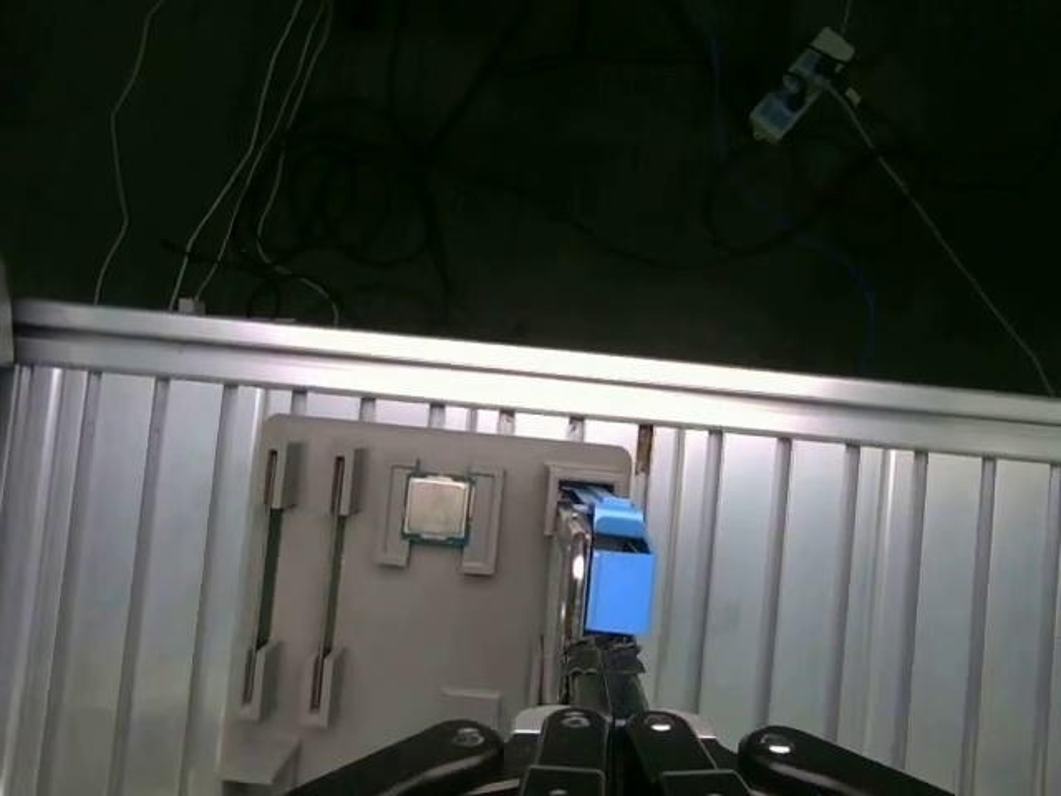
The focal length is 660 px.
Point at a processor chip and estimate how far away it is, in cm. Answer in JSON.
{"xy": [436, 498], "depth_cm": 35.2}
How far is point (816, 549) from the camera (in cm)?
37.3
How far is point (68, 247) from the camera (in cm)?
123.8
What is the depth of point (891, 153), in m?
1.22
